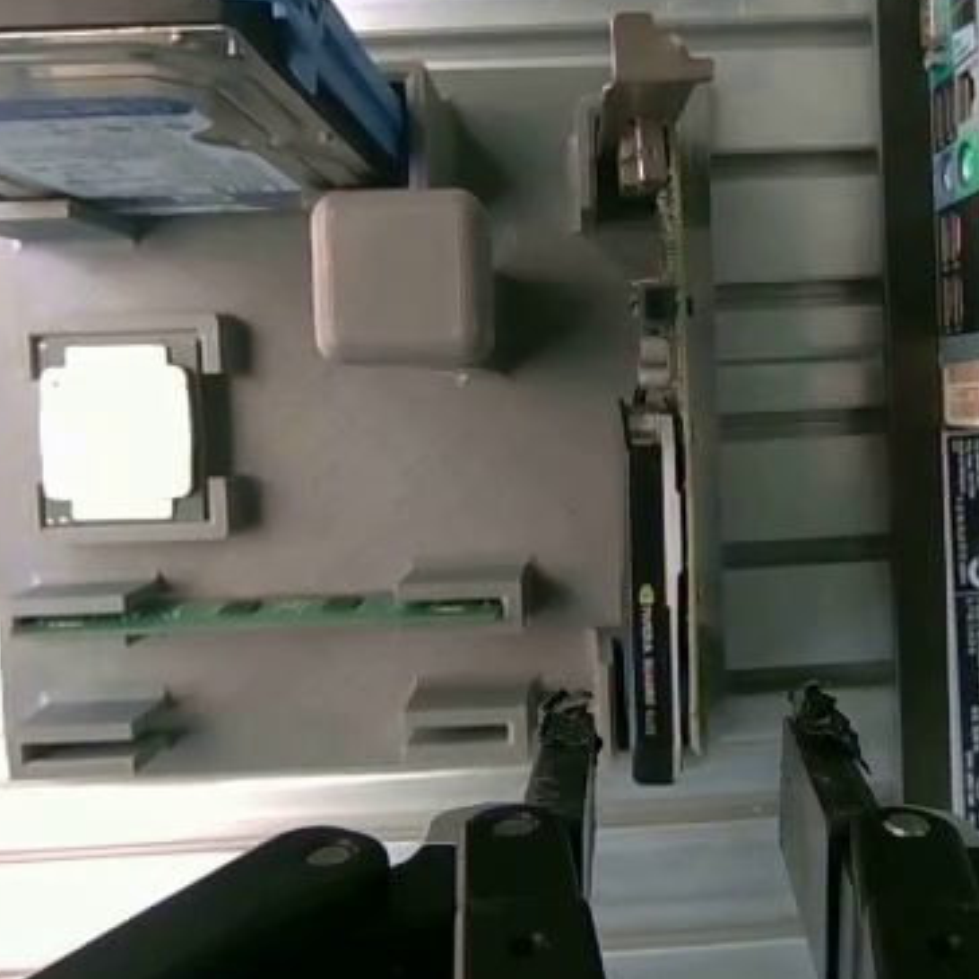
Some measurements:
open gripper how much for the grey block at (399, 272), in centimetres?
My estimate is 3.0cm.

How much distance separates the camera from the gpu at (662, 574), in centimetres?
The camera is 24.6cm from the gpu at (662, 574).

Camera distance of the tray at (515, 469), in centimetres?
Estimated at 32.0cm.

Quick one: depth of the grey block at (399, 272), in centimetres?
Looks like 17.8cm.

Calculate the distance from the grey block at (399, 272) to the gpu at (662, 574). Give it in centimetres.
About 10.1cm apart.

